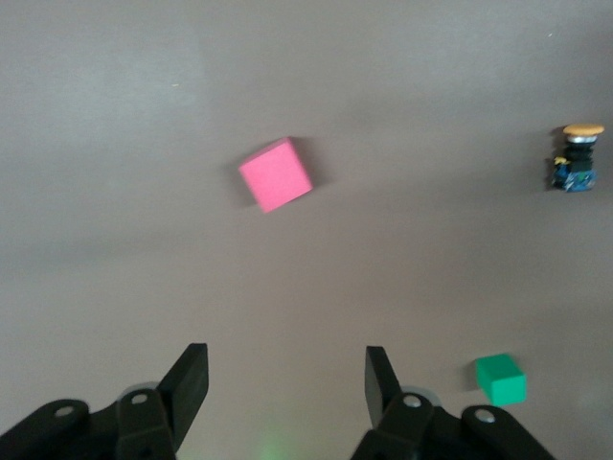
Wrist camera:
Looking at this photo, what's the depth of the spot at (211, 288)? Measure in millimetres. around 517 mm
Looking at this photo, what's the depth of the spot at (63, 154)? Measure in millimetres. around 447 mm
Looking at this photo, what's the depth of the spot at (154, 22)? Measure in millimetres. around 403 mm
